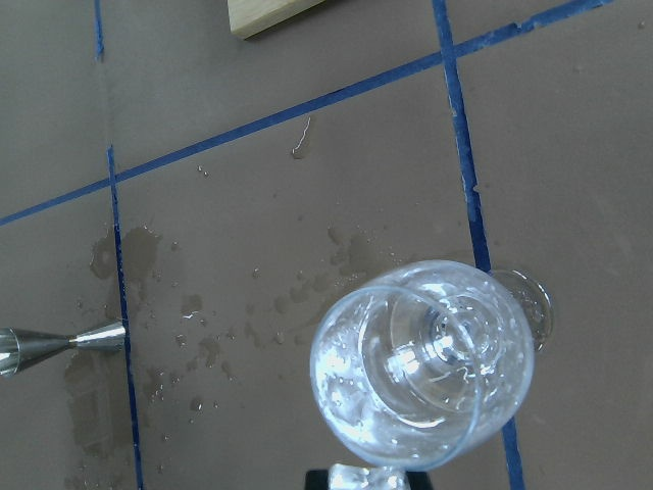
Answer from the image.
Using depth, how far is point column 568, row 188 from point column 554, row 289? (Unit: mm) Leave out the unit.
67
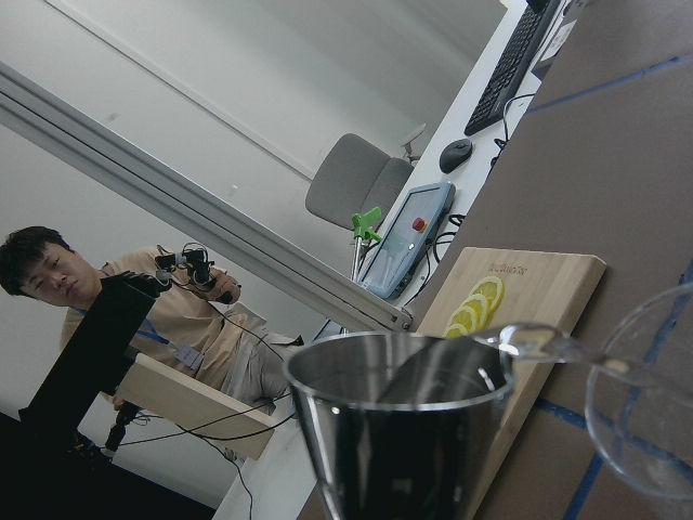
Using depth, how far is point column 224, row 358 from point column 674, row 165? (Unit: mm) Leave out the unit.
1438
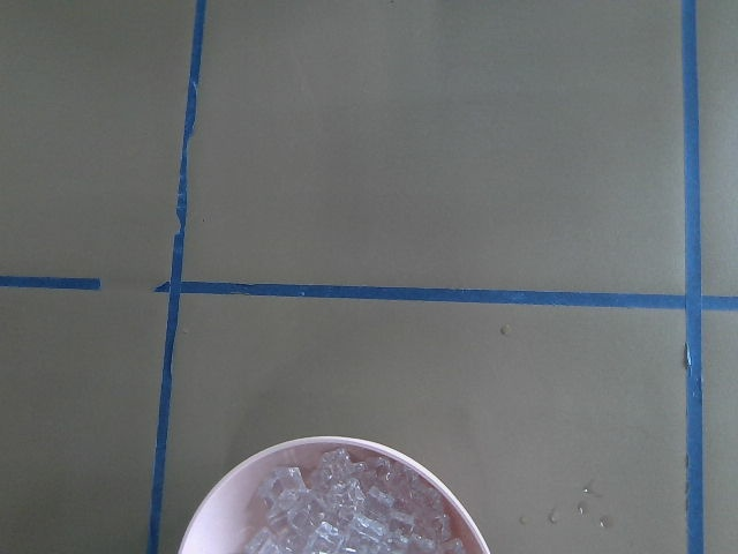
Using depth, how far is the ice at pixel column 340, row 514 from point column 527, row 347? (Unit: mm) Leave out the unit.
179
